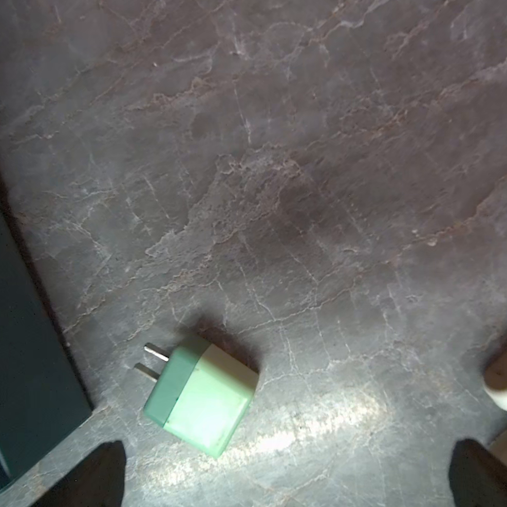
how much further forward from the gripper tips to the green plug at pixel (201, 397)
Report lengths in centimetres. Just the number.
6
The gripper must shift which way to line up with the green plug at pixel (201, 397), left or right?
left
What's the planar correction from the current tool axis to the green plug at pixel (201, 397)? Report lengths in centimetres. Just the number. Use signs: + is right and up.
[-4, -4]
